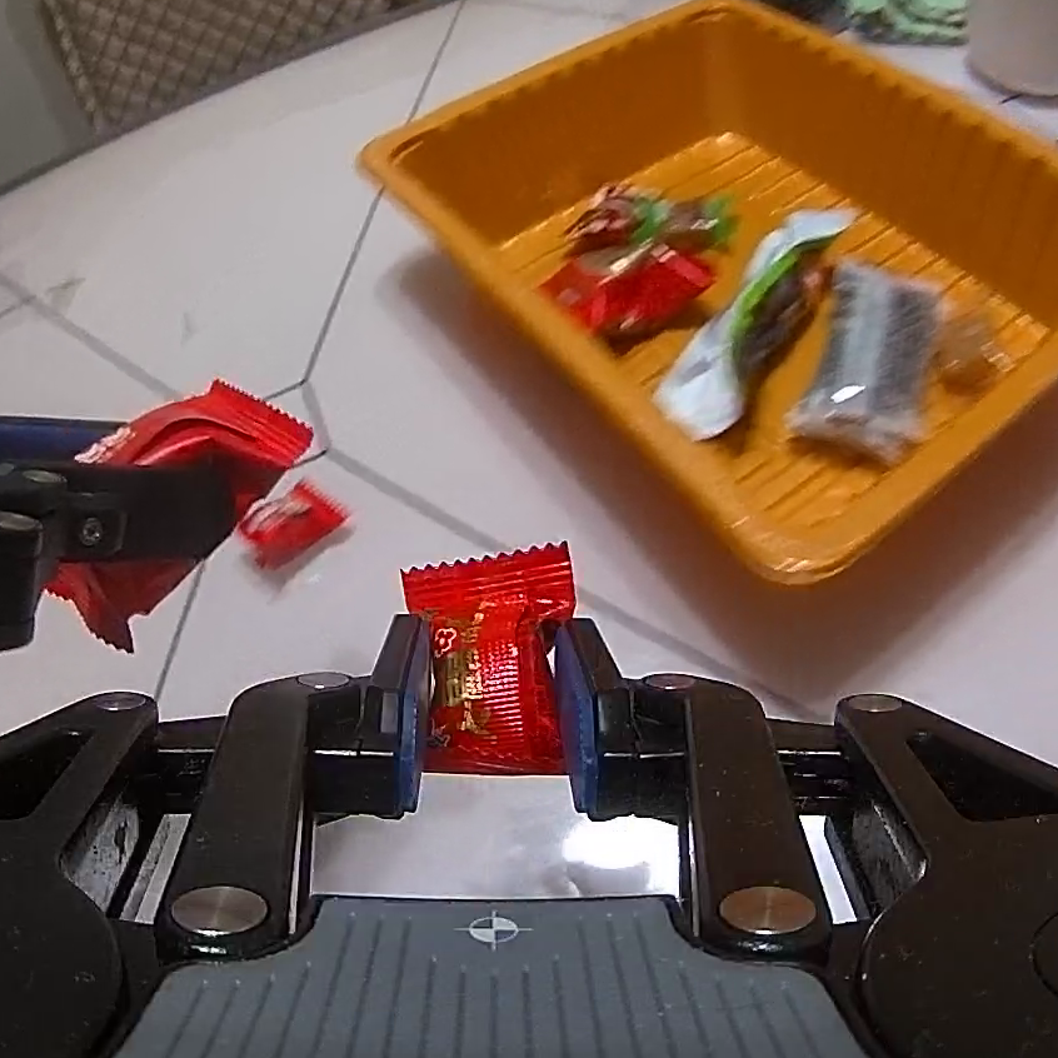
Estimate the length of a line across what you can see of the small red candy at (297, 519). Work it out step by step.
Actual span ≈ 3.7 cm
Edges: (247, 550), (333, 498)
Apparent span = √((333 − 247)² + (550 − 498)²) = 100 px
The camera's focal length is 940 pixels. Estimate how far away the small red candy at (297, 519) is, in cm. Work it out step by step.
Distance from the camera = focal length × actual span ÷ apparent span = 940 × 3.7 ÷ 100 = 34.8 cm
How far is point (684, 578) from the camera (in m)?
0.304
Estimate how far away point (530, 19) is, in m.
0.606
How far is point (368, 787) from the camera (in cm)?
8.9
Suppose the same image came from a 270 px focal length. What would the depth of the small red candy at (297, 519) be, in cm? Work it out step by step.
Distance from the camera = focal length × actual span ÷ apparent span = 270 × 3.7 ÷ 100 = 10.0 cm
